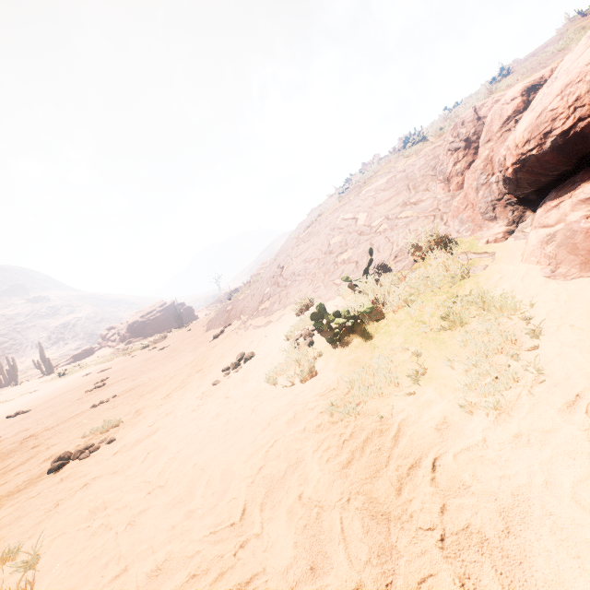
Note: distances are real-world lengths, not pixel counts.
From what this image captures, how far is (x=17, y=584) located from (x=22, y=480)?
2.69 m

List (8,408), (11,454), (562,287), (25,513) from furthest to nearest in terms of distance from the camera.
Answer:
(8,408) → (11,454) → (25,513) → (562,287)

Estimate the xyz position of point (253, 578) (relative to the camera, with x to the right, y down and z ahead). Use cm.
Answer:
(-22, 147, 153)

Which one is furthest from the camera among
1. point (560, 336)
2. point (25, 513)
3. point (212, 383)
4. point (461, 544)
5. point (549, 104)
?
point (212, 383)

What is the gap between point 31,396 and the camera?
1490 cm

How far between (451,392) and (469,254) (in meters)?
2.33

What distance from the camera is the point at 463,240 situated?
4.09 meters

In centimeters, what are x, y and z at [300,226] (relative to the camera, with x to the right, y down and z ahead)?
(31, -422, 1814)

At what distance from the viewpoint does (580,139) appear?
2.55m

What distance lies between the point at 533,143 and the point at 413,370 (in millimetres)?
2479

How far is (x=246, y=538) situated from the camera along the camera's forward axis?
1.75 meters

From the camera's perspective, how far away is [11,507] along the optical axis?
132 inches

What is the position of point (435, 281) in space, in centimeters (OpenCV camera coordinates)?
(171, -16, 358)

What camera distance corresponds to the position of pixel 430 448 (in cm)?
180

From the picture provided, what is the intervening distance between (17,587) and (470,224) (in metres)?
5.60

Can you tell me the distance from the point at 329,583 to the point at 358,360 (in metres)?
2.01

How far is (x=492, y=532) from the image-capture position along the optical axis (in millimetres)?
1271

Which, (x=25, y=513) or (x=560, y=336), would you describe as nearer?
(x=560, y=336)

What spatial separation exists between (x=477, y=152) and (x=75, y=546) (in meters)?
6.99

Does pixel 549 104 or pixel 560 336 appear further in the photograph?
pixel 549 104

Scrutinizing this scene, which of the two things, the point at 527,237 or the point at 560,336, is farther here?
the point at 527,237

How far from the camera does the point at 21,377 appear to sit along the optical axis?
47844 millimetres

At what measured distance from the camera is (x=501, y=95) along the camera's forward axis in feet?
15.7
